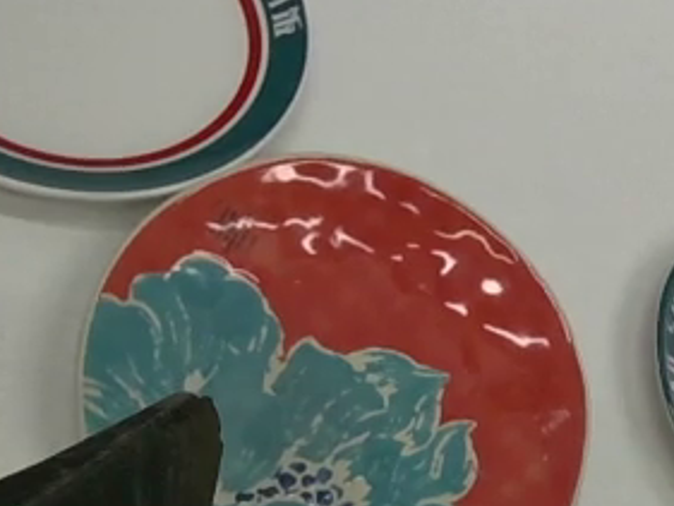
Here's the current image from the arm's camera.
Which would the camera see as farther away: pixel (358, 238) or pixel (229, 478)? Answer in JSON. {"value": "pixel (358, 238)"}
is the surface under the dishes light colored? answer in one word yes
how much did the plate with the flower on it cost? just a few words can't tell from the photo
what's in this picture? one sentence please a glossy red plate with a big teal flower sits on a pale surface, with parts of two other dishes at the edges and a dark gripper finger at the lower left.
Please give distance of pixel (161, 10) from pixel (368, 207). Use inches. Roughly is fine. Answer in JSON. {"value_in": 5}
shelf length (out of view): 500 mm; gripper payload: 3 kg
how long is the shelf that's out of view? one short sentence the shelf is 500 mm long.
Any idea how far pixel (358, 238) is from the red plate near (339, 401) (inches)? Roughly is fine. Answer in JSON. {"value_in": 3}
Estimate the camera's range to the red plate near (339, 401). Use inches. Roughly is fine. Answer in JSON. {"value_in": 16}
